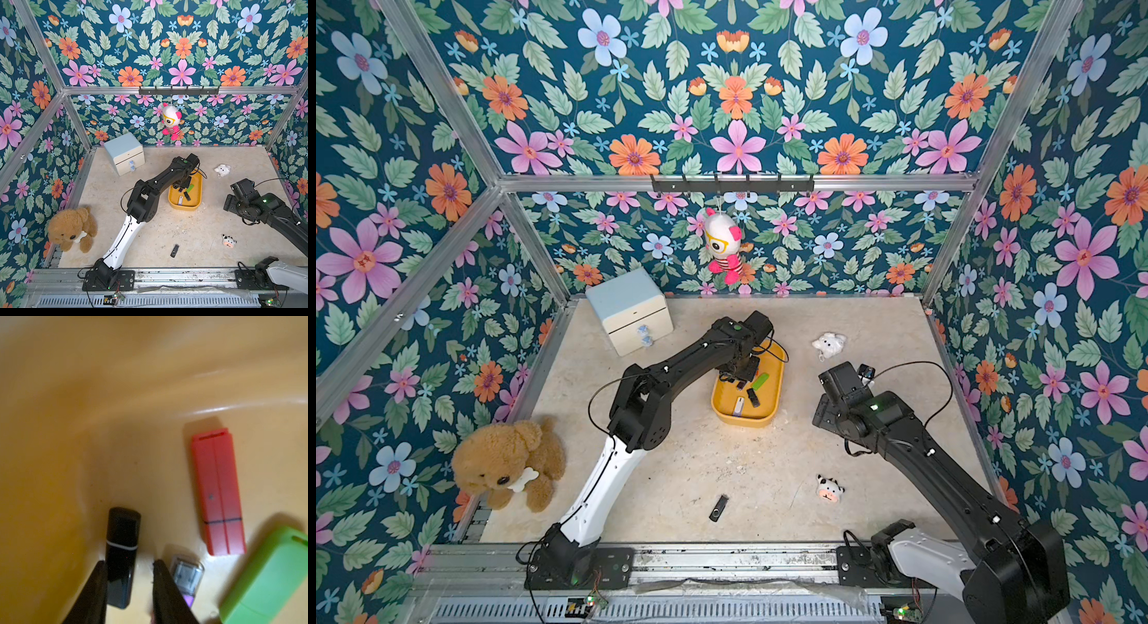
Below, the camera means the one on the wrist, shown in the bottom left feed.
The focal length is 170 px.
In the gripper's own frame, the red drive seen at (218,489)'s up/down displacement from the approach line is 4.4 cm up.
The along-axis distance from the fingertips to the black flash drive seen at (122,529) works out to 0.6 cm.
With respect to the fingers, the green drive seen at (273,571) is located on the right.
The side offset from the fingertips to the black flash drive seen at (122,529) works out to 0.7 cm to the left.
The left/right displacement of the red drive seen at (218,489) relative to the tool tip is 3.8 cm to the right.
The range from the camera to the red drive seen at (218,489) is 8.0 cm.
